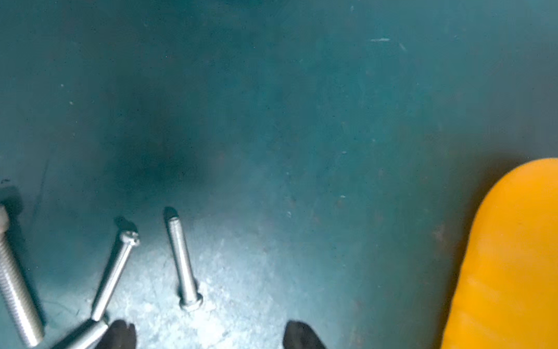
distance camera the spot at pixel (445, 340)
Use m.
roughly 0.191 metres
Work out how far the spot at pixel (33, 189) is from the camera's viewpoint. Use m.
roughly 0.107 metres
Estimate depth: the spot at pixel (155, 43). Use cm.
roughly 11.7 centimetres
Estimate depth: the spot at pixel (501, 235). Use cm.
roughly 17.4 centimetres
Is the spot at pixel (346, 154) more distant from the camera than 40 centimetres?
no
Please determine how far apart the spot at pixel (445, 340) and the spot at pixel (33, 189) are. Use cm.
roughly 19.2 centimetres
